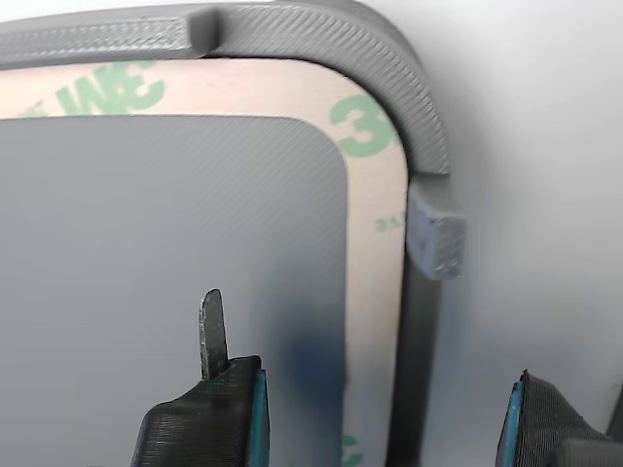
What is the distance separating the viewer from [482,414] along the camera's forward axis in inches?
8.59

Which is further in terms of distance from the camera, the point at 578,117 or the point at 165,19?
the point at 578,117

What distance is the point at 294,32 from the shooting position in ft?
0.372

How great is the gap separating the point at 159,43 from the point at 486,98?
0.101 metres

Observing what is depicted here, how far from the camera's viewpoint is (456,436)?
22.3 centimetres

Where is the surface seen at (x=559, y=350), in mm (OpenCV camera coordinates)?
(77, 33, 205)

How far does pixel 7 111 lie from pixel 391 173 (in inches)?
3.00

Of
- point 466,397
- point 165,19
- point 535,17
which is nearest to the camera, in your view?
point 165,19

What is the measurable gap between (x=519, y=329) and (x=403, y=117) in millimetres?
107

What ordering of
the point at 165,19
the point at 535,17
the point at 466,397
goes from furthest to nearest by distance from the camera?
the point at 466,397, the point at 535,17, the point at 165,19

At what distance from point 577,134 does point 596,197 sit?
2.1 cm

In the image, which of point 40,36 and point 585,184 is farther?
point 585,184

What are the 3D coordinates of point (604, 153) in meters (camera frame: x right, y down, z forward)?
(0.081, -0.027, 0.174)

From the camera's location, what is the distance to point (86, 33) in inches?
3.83

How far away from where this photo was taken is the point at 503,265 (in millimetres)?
192

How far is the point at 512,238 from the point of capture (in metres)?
0.188

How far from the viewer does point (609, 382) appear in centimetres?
21.0

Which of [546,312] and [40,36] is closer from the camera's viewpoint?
[40,36]

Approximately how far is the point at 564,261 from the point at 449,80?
0.066 metres

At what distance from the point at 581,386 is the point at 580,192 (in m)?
0.072

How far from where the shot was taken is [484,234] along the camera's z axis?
7.42 inches

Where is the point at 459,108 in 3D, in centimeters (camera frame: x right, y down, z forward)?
(3.6, -3.7, 17.2)

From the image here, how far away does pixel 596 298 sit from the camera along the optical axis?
0.195 m
